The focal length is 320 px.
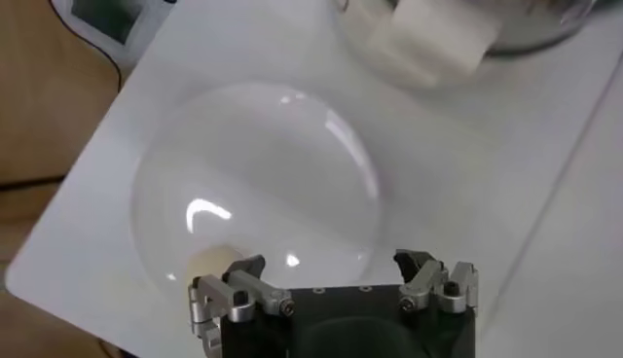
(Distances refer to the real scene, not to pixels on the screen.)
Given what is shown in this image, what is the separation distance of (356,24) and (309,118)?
0.428ft

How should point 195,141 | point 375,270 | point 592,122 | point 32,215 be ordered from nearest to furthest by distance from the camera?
point 195,141 → point 375,270 → point 592,122 → point 32,215

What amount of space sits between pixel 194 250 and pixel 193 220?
0.038 metres

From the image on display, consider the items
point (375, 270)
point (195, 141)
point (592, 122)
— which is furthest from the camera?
point (592, 122)

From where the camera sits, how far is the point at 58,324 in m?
1.014

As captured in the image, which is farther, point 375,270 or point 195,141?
point 375,270

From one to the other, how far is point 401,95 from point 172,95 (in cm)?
30.8

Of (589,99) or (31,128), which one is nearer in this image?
(589,99)

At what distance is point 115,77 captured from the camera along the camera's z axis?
108.2 cm

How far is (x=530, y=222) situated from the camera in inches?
18.95

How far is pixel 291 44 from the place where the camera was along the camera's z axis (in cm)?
43.0

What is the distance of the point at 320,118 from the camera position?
1.366 feet

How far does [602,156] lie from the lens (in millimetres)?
494

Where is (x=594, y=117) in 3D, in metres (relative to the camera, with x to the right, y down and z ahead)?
(0.436, -0.105, 0.494)

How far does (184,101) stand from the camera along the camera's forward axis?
1.343ft

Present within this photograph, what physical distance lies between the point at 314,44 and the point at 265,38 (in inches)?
2.63

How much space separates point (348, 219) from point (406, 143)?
13.7 cm

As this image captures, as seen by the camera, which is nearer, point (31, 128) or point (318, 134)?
point (318, 134)

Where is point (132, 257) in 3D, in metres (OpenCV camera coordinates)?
(-0.225, 0.090, 0.396)

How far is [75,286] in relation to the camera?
38.5 centimetres

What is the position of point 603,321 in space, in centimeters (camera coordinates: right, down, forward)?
(45.2, 21.4, 49.8)

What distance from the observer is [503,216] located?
476 millimetres

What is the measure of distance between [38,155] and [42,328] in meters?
0.561
